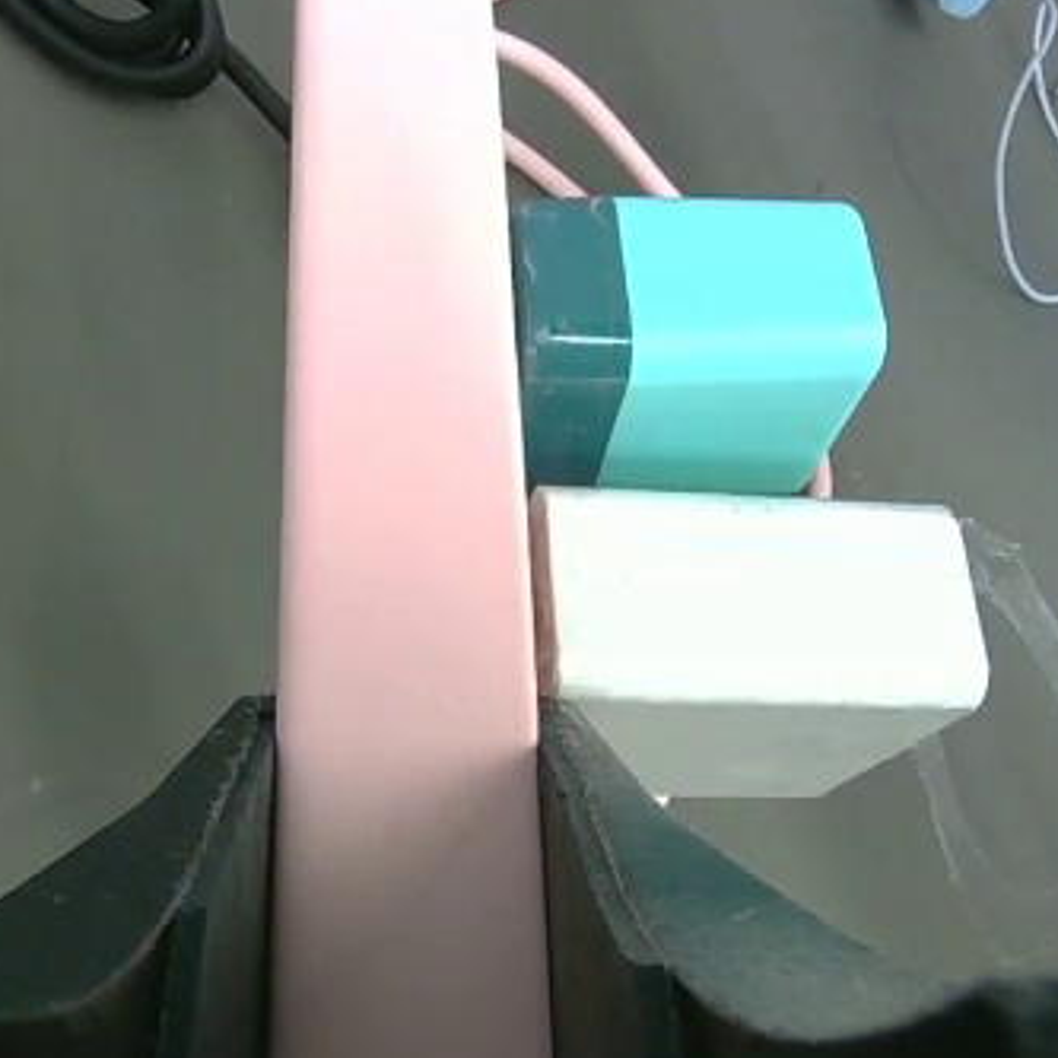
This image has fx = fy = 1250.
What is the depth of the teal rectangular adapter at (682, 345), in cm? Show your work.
Physical size ≈ 4.4 cm
Edges: (520, 343), (886, 349)
Size in pixels = √((886 - 520)² + (349 - 343)²) = 366 px
Depth = focal length · physical size / size in pixels = 1250 · 4.4 / 366 = 15.0 cm
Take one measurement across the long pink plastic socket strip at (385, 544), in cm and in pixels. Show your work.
Physical size ≈ 2.6 cm
Edges: (284, 544), (525, 544)
Size in pixels = 525 - 284 = 241 px
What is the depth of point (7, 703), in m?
0.258
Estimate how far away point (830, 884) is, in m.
0.353
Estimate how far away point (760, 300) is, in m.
0.149
